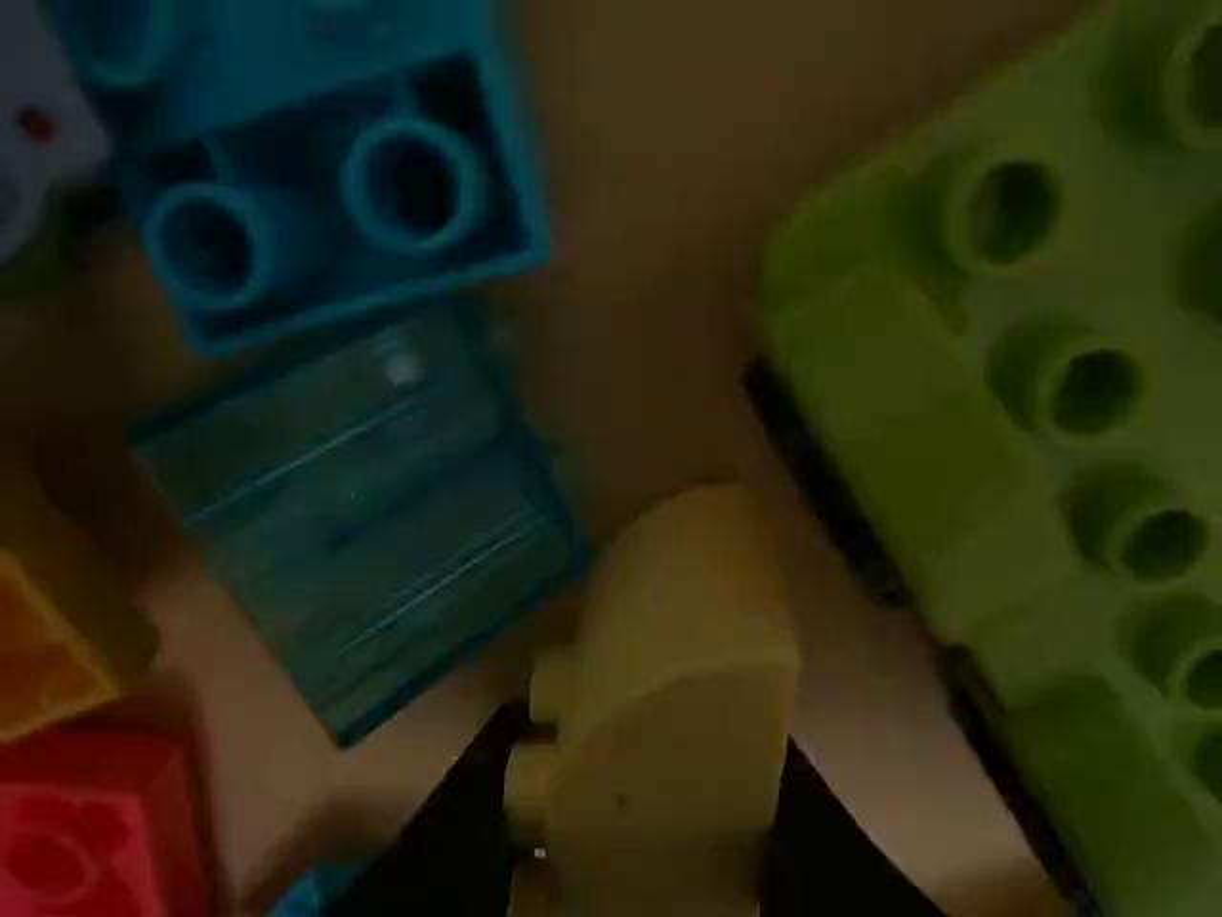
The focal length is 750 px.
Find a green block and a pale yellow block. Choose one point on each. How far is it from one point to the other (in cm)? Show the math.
Green block: pixel (990, 310), depth ≈ 5.8 cm
Pale yellow block: pixel (652, 801), depth ≈ 6.8 cm
Difference in the image plane ≈ 5.1 cm
Depth difference = 6.8 − 5.8 = 1.0 cm
Total distance = √(difference in the image plane² + depth difference²) = √(5.1² + 1.0²) = 5.2 cm
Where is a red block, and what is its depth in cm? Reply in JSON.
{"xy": [100, 807], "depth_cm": 9.0}
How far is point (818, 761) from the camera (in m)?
0.100
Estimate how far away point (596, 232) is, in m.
0.075
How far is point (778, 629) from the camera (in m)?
0.067
